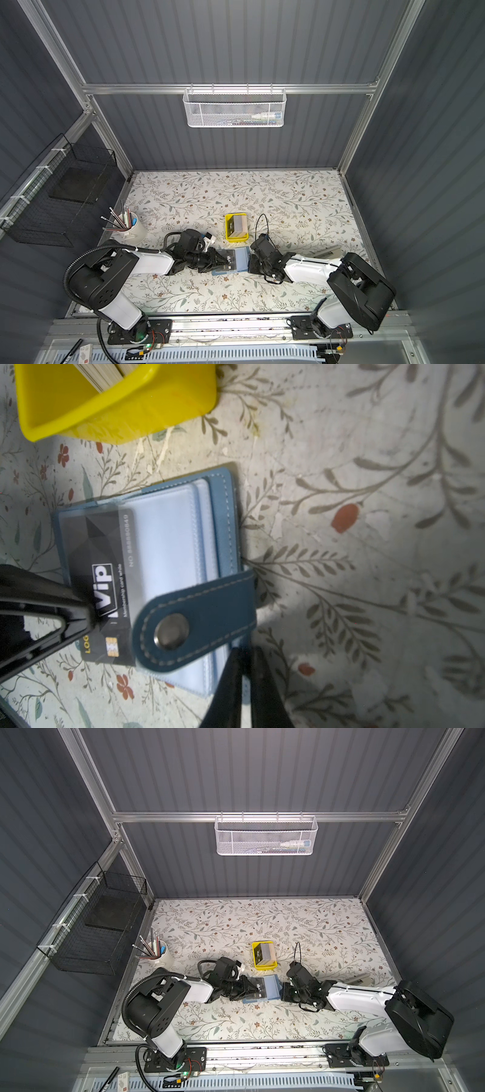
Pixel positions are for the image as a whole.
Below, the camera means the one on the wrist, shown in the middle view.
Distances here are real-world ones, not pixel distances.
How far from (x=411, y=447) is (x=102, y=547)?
147 millimetres

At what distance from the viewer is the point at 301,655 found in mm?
87

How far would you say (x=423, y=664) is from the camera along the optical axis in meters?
0.07

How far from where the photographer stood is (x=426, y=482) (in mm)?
64

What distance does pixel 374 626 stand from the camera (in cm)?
7.4

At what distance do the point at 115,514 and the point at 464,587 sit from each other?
0.490 ft

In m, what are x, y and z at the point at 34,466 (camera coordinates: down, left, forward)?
(-0.066, 0.185, 0.186)

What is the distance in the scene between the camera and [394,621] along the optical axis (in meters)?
0.07

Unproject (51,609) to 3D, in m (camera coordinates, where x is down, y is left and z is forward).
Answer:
(0.033, 0.107, 0.118)

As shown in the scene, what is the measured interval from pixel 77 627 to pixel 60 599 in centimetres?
1.7

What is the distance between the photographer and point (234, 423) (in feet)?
0.30

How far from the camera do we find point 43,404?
100 millimetres

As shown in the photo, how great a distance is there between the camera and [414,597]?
0.223 feet

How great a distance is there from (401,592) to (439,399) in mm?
58

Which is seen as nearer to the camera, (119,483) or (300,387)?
(300,387)

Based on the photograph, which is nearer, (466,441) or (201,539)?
(466,441)

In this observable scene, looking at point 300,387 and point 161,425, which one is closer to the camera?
point 300,387
